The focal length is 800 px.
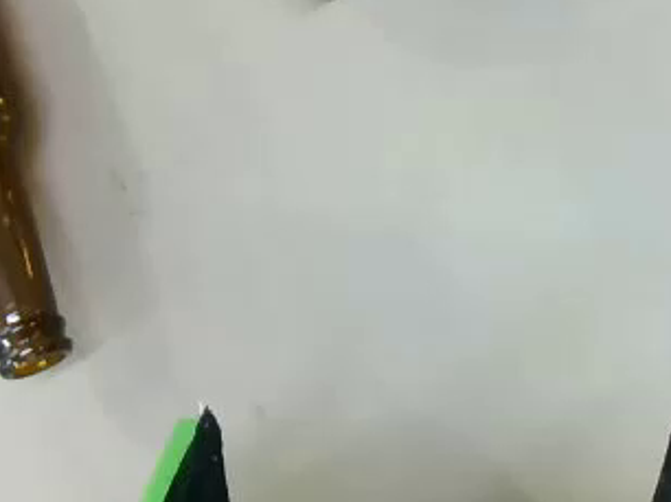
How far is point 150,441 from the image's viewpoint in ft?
0.850

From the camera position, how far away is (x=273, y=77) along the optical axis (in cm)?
26.1

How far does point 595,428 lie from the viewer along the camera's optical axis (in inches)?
8.97

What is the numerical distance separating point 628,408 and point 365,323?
0.085 m

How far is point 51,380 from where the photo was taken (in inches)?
10.60

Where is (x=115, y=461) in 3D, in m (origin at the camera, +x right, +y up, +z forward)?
(-0.076, -0.072, 0.261)

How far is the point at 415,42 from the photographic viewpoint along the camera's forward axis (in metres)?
0.251

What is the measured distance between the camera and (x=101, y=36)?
278 mm

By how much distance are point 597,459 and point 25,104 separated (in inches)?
9.30

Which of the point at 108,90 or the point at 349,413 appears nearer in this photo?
the point at 349,413

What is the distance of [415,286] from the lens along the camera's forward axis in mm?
244

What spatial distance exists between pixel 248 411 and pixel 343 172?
8.2cm

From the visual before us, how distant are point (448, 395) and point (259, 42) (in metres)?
0.132

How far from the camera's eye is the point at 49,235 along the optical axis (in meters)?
0.274

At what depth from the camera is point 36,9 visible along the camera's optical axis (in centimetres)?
28.6

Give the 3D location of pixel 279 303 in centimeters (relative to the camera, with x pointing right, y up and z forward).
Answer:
(-1.8, -1.7, 25.3)

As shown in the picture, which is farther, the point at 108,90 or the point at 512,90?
the point at 108,90

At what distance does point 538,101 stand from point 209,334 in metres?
0.129

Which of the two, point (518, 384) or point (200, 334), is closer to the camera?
point (518, 384)

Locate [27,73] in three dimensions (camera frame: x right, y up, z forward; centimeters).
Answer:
(-11.8, 6.7, 28.4)

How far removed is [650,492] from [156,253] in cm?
17.7
